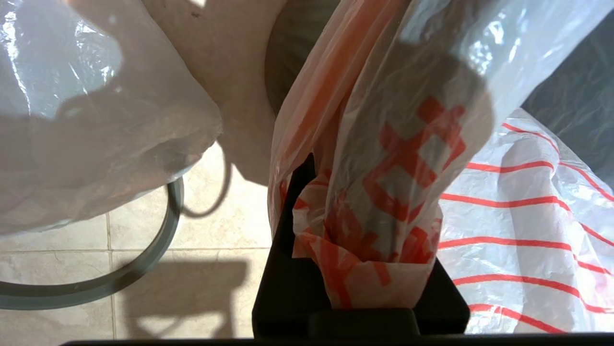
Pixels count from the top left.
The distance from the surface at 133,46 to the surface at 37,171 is 0.109m.
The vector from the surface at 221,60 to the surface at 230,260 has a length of 0.239m.
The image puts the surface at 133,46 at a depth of 0.219m.
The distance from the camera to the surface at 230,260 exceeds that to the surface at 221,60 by 0.088m.
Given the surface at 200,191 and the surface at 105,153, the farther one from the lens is the surface at 200,191.
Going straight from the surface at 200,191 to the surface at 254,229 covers 0.084m.
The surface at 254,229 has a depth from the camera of 0.395m.
